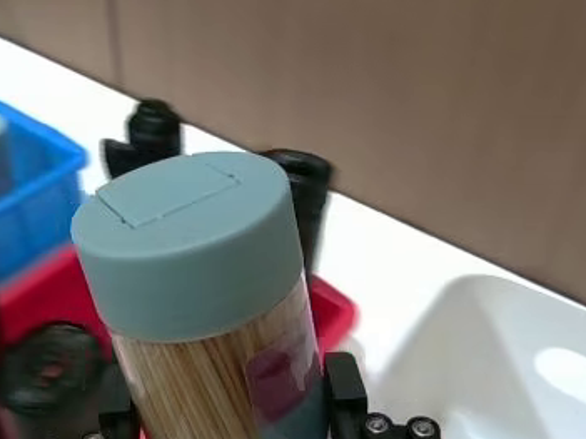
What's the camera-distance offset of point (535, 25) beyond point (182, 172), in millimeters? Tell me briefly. by 296 mm
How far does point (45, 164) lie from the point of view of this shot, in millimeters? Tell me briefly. It's 539 mm away.
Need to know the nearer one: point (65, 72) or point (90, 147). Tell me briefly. It's point (90, 147).
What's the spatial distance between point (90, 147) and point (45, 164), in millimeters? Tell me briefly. approx 99 mm
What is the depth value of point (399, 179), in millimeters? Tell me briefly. Depth: 566 mm.
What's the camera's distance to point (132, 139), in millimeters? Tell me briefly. It's 390 mm away.
